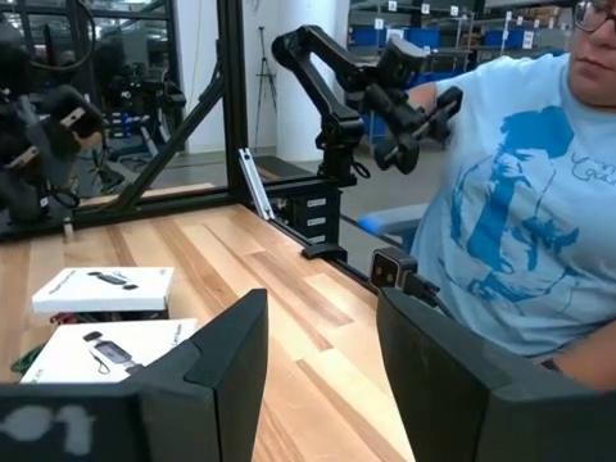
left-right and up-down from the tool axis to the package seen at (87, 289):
Left: 20 cm; down: 12 cm.
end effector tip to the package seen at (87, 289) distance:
34 cm.
